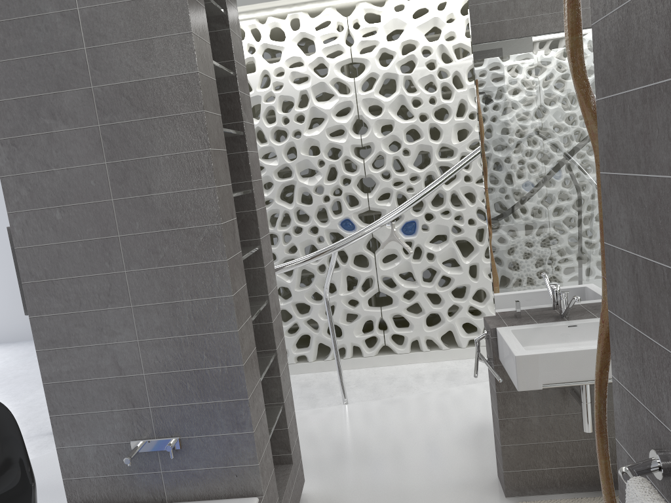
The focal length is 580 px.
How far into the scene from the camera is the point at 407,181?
494 centimetres

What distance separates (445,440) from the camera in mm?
3425

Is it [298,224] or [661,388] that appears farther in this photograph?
[298,224]

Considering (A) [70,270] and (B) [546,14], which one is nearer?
(A) [70,270]

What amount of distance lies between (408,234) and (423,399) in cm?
155

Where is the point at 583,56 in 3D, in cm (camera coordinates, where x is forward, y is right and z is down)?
(131, 56, -44)

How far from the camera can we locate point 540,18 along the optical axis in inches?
101

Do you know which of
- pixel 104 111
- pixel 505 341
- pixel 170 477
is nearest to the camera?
pixel 104 111

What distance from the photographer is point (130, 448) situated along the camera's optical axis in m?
2.26

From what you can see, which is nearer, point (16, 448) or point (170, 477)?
point (170, 477)

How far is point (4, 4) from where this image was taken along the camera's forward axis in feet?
6.66

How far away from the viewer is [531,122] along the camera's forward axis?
264 centimetres

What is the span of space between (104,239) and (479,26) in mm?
1830

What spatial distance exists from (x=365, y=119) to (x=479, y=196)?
116 cm

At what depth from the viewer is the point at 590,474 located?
2.74 meters

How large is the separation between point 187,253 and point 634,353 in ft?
5.05

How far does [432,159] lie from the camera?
4906 millimetres

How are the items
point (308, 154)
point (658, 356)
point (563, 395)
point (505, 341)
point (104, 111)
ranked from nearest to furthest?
point (658, 356) → point (104, 111) → point (505, 341) → point (563, 395) → point (308, 154)

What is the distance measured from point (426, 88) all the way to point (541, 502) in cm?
427

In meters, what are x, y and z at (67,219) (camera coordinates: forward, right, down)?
(2.13, -0.99, -0.12)

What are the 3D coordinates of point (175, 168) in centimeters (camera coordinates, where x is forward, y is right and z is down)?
(207, -57, -30)

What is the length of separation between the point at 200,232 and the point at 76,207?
18.4 inches

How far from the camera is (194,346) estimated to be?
2171mm
